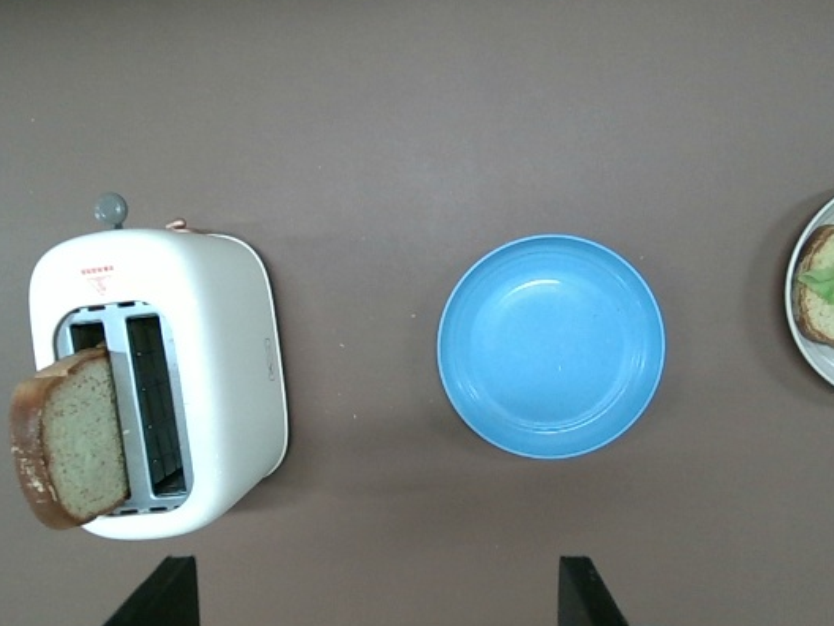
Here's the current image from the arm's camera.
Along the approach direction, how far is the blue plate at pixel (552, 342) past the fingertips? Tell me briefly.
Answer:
It's 39.0 centimetres.
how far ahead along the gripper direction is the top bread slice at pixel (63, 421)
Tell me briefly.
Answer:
20.9 centimetres ahead.
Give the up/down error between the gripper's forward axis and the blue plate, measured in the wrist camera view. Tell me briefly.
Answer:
About 2.3 centimetres up.
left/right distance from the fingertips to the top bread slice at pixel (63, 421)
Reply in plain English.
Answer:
Roughly 20.8 centimetres to the left for the top bread slice at pixel (63, 421).
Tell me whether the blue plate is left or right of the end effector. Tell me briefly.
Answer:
Should be right.
